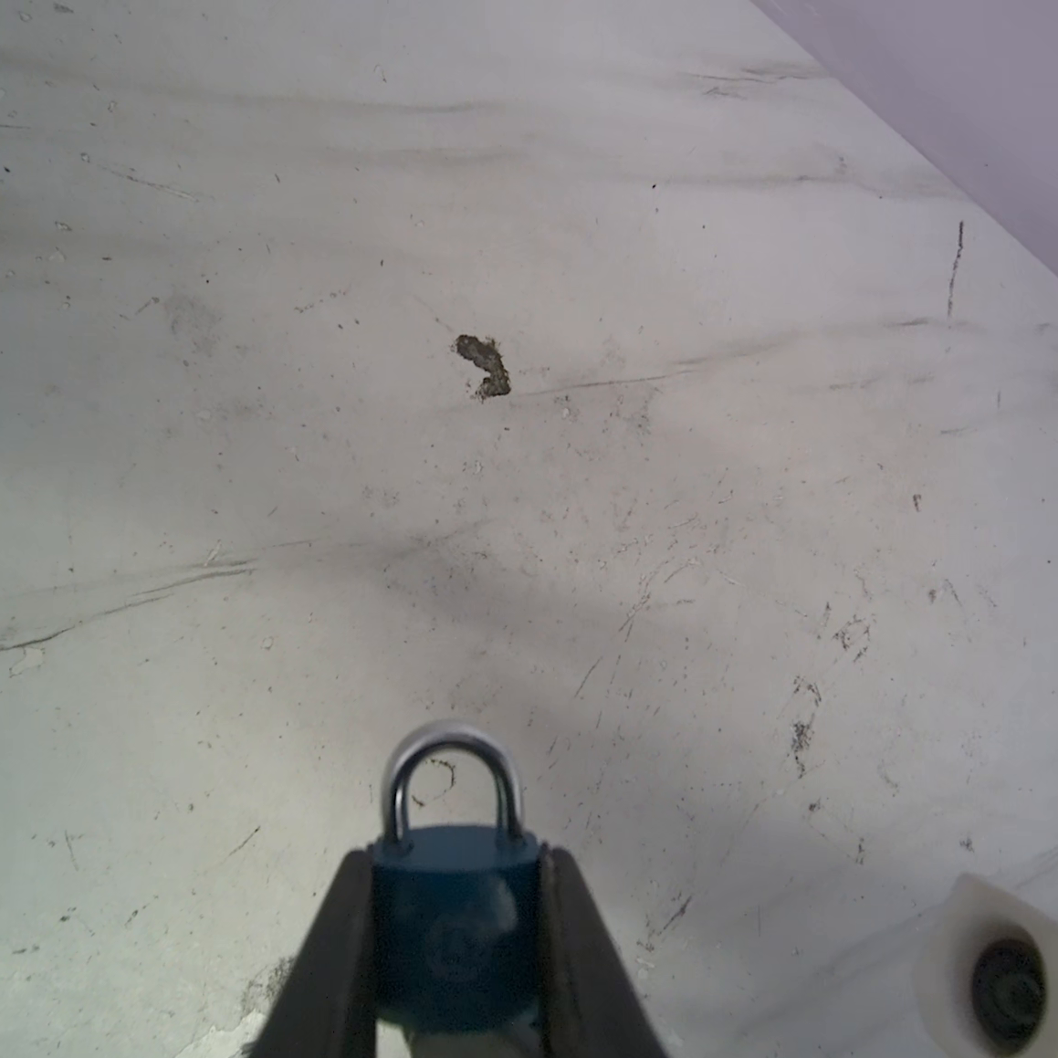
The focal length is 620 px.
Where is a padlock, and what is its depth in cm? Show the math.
Location: (455, 876)
Endpoints: (373, 876), (538, 876)
Apparent size = 538 - 373 = 165 px
Physical size ≈ 2.3 cm
Distance = focal length * physical size / apparent size = 620 * 2.3 / 165 = 8.6 cm
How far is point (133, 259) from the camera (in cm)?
22.8
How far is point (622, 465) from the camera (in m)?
0.304
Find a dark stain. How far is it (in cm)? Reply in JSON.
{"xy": [473, 348], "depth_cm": 27.8}
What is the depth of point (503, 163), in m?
0.292
